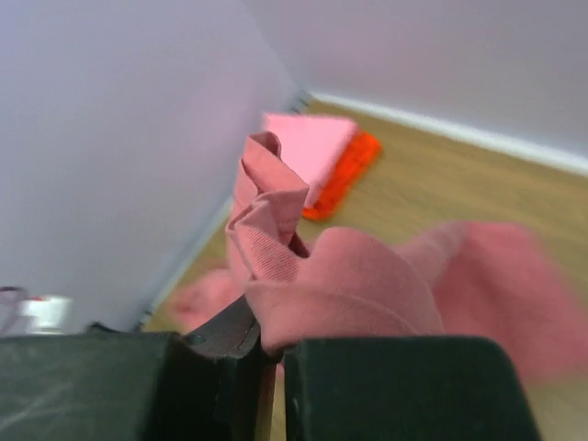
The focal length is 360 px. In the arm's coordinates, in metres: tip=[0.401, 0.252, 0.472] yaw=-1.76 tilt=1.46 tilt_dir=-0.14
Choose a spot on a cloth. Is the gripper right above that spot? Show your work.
Cloth: at (466, 277)
Where the gripper would land: (439, 395)
Offset right in the picture ~ 0.070 m
Offset up in the picture ~ 0.144 m
Picture right, in the arm's axes = (cos(yaw), sin(yaw)) = (cos(-1.76), sin(-1.76)) = (-0.188, -0.982)
Picture up, in the arm's axes = (-sin(yaw), cos(yaw)) = (0.982, -0.188)
Move = offset right * picture right + offset up * picture up = 0.070 * (-0.188, -0.982) + 0.144 * (0.982, -0.188) = (0.128, -0.096) m
Goal = tip + move = (0.401, 0.252) + (0.128, -0.096) = (0.529, 0.156) m
Length of the move = sqrt(0.128**2 + (-0.096)**2) = 0.160 m
Lined up (within 0.02 m)? 0.160 >= 0.02, so no
